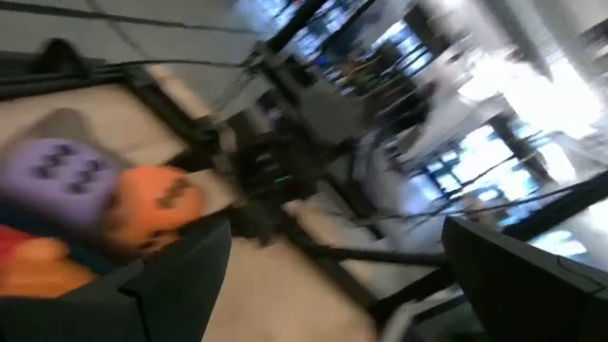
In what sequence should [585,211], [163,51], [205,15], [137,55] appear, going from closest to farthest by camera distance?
[585,211] → [137,55] → [163,51] → [205,15]

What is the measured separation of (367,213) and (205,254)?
88.6 cm

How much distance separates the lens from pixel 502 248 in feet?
0.257

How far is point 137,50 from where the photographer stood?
227.4 cm

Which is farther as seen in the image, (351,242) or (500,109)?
(500,109)

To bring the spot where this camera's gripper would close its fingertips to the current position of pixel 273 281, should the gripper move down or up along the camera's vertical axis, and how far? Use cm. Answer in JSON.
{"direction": "down", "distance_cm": 16.9}

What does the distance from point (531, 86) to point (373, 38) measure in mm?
2251

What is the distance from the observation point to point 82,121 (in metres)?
0.445

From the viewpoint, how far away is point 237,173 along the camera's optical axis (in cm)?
35.5

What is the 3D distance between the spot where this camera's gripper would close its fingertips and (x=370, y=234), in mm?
872

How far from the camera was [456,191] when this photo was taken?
4552 mm

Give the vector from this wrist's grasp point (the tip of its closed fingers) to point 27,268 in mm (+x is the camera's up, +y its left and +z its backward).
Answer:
(-53, 224, -124)

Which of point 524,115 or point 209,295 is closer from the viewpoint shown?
point 209,295

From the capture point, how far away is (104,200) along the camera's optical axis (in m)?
0.316

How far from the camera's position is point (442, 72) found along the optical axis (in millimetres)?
4409

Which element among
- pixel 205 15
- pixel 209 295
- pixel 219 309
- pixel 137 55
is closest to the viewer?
pixel 209 295

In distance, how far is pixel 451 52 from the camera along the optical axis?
429.6cm

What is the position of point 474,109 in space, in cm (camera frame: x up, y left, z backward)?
(93.2, -242.5, -441.6)

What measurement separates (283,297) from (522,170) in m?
4.759

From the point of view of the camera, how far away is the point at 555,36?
339.4cm

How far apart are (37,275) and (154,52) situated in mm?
2635

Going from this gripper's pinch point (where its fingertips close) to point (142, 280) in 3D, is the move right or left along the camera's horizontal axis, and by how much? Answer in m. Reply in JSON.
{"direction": "left", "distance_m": 0.044}

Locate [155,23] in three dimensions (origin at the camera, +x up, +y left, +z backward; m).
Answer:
(1.369, 1.371, -2.765)

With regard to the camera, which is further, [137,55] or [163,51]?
[163,51]

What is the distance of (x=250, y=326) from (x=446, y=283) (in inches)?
16.34

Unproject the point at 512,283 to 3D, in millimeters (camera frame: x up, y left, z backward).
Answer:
(-27, -50, -75)

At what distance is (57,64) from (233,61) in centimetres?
339.1
